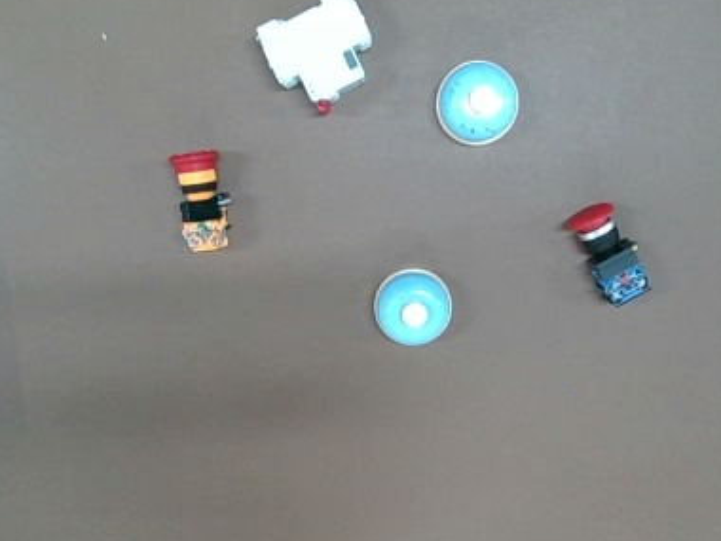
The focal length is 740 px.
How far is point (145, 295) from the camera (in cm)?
61.3
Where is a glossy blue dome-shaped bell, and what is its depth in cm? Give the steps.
Location: (479, 93)
Edges: (478, 61), (478, 145)
Apparent size = 145 - 61 = 84 px
True size ≈ 6.2 cm
Distance = focal length · true size / apparent size = 740 · 6.2 / 84 = 54.6 cm
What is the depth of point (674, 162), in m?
0.588
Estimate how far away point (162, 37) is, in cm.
57.1
